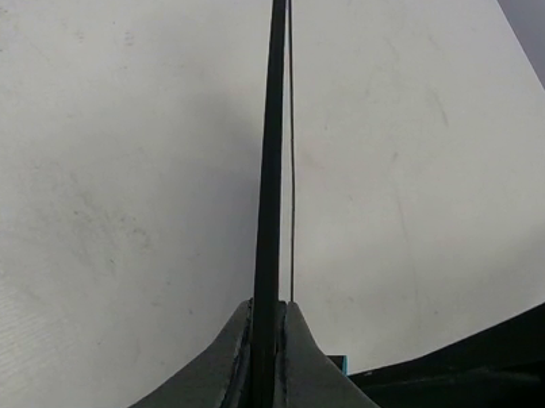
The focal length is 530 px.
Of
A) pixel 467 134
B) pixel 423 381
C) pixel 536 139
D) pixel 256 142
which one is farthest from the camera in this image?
pixel 536 139

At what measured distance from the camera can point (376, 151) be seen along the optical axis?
507 mm

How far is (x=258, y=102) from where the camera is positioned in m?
0.457

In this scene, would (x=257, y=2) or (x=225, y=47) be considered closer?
(x=225, y=47)

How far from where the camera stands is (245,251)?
40.0cm

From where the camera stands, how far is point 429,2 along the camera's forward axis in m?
0.640

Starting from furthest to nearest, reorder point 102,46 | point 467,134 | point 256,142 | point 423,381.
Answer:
point 467,134, point 256,142, point 102,46, point 423,381

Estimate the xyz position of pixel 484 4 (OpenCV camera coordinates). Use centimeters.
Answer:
(27.7, -25.9, 70.4)

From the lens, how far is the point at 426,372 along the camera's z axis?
0.525 ft

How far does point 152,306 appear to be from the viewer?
1.150ft

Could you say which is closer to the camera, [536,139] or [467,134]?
[467,134]

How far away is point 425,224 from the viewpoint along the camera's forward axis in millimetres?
506

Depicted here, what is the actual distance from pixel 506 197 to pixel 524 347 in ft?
1.562

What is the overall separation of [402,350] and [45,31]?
36.6 centimetres

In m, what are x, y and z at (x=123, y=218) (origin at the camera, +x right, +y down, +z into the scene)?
(-0.100, 0.010, 0.363)

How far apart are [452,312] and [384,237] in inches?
3.86

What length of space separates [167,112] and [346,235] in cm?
17.7

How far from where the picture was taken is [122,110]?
0.392m

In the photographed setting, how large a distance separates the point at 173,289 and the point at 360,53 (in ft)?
1.045

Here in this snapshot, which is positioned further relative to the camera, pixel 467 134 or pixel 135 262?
pixel 467 134

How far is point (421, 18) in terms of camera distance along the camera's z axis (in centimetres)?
62.0

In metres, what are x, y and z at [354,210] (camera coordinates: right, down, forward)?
(0.073, 0.006, 0.468)

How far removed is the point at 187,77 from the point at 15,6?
12.5cm
